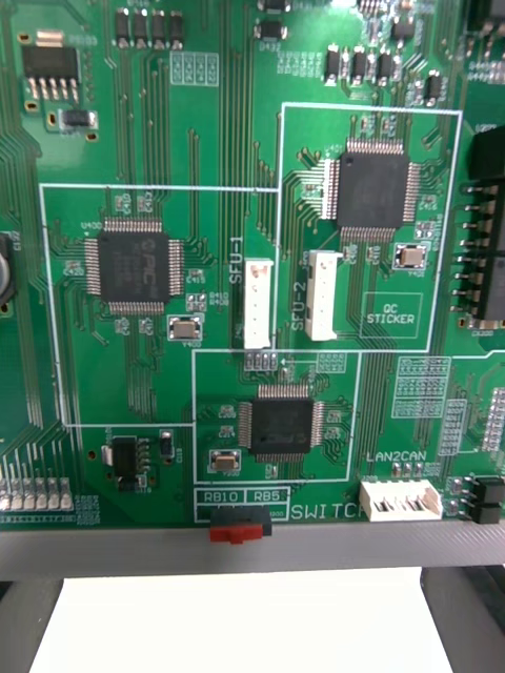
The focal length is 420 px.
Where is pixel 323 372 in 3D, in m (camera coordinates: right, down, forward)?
(0.012, 0.006, 0.066)

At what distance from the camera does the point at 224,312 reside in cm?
6.2

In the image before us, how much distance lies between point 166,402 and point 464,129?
0.059 m

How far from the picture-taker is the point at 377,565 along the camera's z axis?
77 millimetres

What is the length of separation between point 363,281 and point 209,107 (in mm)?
32

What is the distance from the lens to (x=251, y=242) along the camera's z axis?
0.060 meters

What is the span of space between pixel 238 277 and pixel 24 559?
0.063m

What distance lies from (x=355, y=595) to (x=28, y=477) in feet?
0.770

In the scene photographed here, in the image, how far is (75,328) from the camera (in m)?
0.061

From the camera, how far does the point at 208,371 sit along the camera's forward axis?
64 millimetres

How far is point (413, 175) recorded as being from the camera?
58mm

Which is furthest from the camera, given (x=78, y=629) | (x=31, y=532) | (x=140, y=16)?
(x=78, y=629)

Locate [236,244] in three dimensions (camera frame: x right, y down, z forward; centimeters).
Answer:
(-0.2, -1.3, 6.0)

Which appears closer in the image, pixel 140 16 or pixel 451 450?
pixel 140 16

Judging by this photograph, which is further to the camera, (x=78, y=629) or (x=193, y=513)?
(x=78, y=629)

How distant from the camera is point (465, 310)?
6.4 cm

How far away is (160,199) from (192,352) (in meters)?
0.023

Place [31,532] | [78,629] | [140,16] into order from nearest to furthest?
[140,16]
[31,532]
[78,629]

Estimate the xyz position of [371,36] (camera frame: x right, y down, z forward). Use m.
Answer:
(0.016, -0.039, 0.053)

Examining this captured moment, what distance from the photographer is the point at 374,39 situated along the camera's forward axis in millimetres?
53

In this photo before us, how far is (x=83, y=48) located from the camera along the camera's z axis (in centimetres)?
5.2
